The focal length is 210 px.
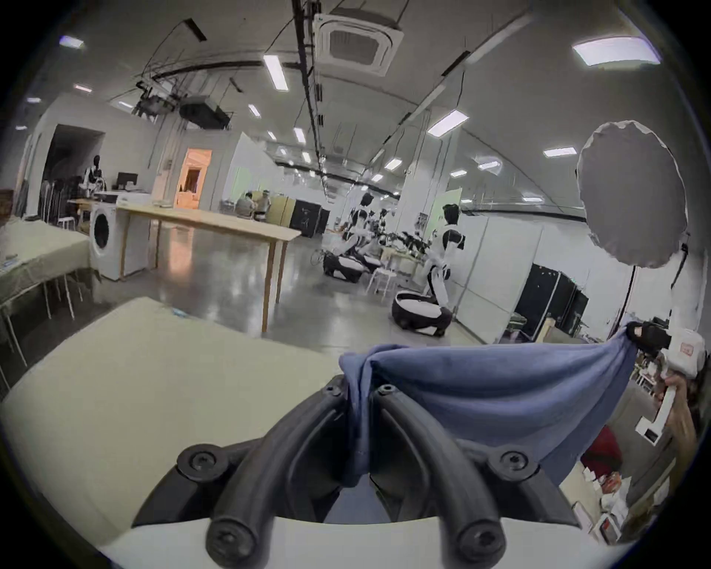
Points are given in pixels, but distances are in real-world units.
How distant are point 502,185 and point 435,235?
759.2 centimetres

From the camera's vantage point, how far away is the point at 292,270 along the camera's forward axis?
3429 millimetres

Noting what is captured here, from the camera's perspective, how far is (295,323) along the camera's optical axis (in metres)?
1.836

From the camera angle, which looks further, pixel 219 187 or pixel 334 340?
pixel 219 187

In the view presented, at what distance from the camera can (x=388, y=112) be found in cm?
523.5

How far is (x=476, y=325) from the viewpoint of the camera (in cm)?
267.6

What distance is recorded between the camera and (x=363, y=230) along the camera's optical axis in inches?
133.12

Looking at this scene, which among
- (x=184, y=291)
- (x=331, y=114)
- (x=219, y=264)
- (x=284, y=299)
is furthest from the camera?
(x=331, y=114)

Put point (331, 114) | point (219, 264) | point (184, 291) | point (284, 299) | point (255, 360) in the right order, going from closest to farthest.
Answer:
1. point (255, 360)
2. point (184, 291)
3. point (284, 299)
4. point (219, 264)
5. point (331, 114)

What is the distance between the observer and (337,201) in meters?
7.657

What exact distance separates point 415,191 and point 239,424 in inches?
235.24

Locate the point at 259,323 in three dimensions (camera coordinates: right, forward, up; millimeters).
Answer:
(-809, 1638, -328)

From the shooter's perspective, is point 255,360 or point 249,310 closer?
point 255,360

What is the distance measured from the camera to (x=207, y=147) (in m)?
4.606

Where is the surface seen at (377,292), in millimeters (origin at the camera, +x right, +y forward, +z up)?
(361, 3477, -123)

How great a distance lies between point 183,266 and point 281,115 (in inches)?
273.20

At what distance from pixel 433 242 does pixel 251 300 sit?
211.3 cm

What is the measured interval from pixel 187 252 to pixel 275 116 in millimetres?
6365

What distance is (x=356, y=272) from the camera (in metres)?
3.542

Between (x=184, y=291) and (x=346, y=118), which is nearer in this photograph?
(x=184, y=291)

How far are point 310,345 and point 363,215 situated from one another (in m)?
2.394

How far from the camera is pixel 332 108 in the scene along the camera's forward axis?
574.7 centimetres

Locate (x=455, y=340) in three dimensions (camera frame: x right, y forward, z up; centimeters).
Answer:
(125.7, 240.3, -70.5)
